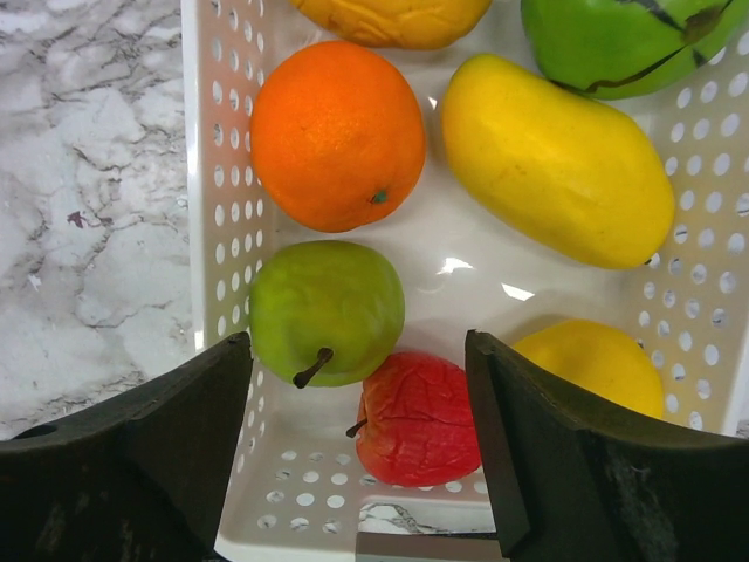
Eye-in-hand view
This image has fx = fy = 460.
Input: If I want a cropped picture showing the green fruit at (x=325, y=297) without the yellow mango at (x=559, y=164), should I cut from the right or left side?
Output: Right.
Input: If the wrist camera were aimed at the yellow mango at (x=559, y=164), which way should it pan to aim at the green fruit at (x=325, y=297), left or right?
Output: Left.
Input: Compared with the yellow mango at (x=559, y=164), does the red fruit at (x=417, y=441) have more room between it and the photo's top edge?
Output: Yes.
